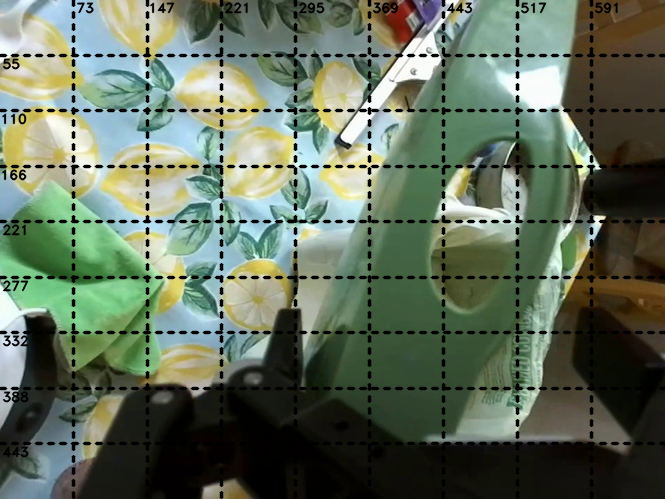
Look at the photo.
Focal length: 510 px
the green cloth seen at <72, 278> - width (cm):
8.8
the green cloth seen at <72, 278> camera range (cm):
41.8
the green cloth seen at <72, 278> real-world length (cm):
16.9
